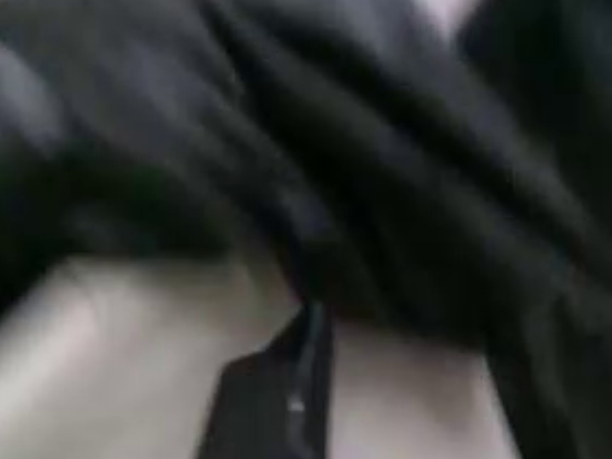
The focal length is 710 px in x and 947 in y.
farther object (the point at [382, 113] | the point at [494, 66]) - the point at [494, 66]
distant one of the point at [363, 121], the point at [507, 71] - the point at [507, 71]
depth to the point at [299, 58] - 14 cm
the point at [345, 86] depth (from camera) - 14 cm
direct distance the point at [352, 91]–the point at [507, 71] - 27 cm
